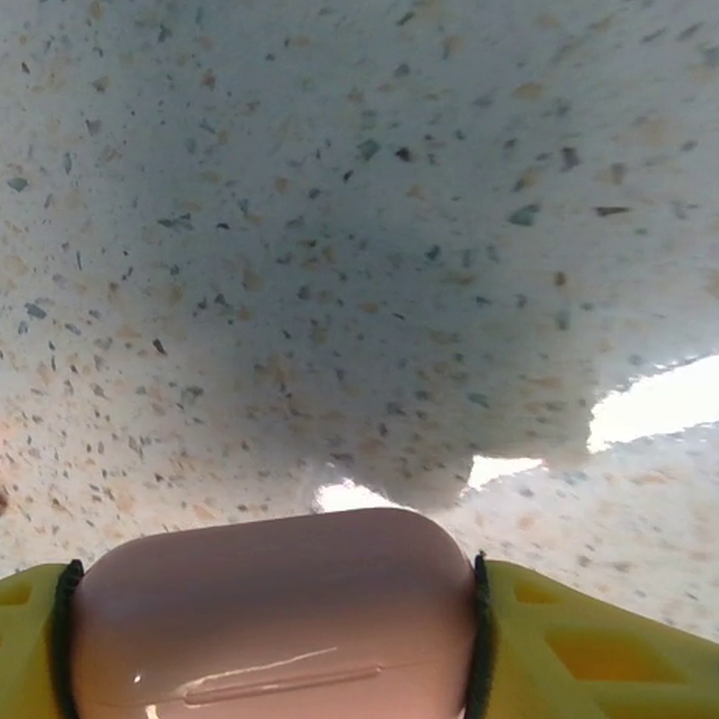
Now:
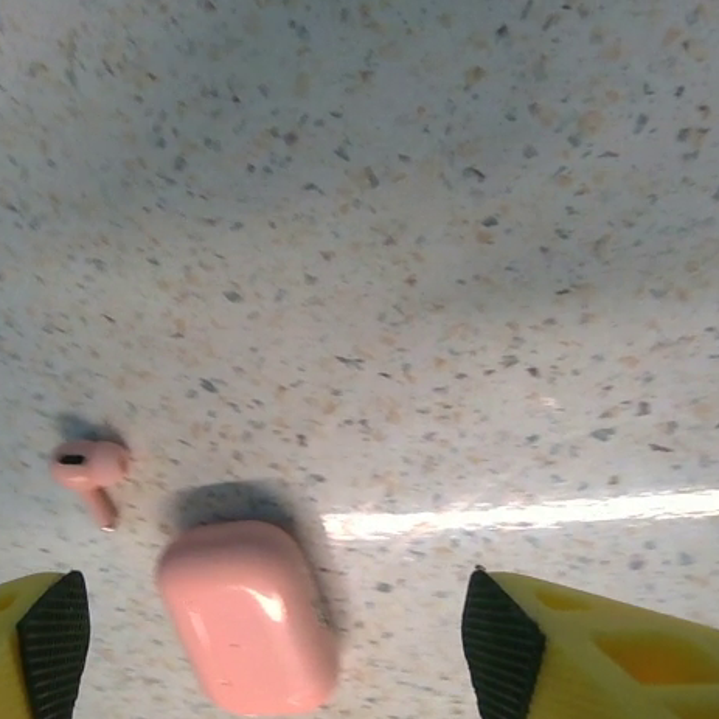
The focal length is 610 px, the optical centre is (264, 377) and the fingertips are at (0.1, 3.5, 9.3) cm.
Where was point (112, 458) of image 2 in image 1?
out of view
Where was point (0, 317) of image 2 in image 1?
out of view
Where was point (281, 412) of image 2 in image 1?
[123, 318]
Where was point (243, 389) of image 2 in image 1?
[72, 302]
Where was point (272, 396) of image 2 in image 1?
[106, 302]
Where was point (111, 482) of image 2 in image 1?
out of view
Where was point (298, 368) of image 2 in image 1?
[122, 254]
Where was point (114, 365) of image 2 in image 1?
out of view
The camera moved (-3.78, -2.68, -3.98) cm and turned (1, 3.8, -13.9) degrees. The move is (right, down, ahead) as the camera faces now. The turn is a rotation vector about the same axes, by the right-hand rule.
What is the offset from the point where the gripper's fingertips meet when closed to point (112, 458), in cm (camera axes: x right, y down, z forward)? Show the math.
Match in image 1: out of view, so can't triangulate
Estimated depth ≈ 17.7 cm
Right of the camera = (x − centre x) × depth / focal length = (112 − 264) × 17.7 / 610 = -4.4 cm
Down from the camera = (y − centre y) × depth / focal length = (458 − 377) × 17.7 / 610 = 2.4 cm
From the fingertips = (right, down, depth) − fingertips = (-4.4, 2.4, 17.7) − (0.1, 3.5, 9.3) = (-4.5, -1.1, 8.4) cm
Between the fingers? no
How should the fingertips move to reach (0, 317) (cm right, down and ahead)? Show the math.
Match in image 1: out of view, so can't triangulate
Estimated depth ≈ 18.4 cm
Right of the camera = (x − centre x) × depth / focal length = (0 − 264) × 18.4 / 610 = -8.0 cm
Down from the camera = (y − centre y) × depth / focal length = (317 − 377) × 18.4 / 610 = -1.8 cm
From the fingertips = (right, down, depth) − fingertips = (-8.0, -1.8, 18.4) − (0.1, 3.5, 9.3) = (-8.1, -5.3, 9.1) cm
Between the fingers? no
